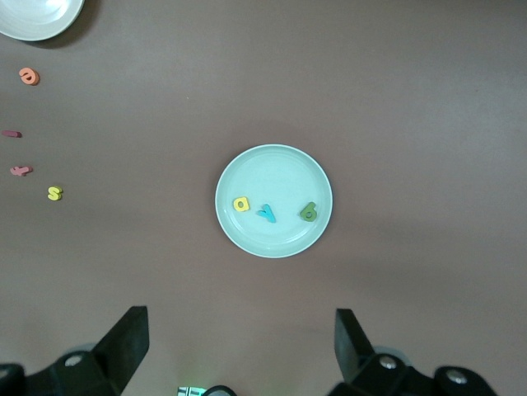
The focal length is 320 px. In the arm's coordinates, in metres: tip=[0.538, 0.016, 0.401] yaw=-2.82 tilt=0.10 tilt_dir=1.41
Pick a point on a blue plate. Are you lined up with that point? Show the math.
Blue plate: at (278, 179)
Where the gripper would land: (267, 187)
Offset right in the picture ~ 0.019 m
Offset up in the picture ~ 0.014 m
Picture right, in the arm's axes = (cos(yaw), sin(yaw)) = (cos(-2.82), sin(-2.82)) = (-0.949, -0.316)
Picture up, in the arm's axes = (-sin(yaw), cos(yaw)) = (0.316, -0.949)
Move = offset right * picture right + offset up * picture up = 0.019 * (-0.949, -0.316) + 0.014 * (0.316, -0.949) = (-0.014, -0.019) m
Goal = tip + move = (0.538, 0.016) + (-0.014, -0.019) = (0.524, -0.003) m
Length of the move = sqrt((-0.014)**2 + (-0.019)**2) = 0.024 m
Lined up (within 0.02 m)? 0.024 >= 0.02, so no
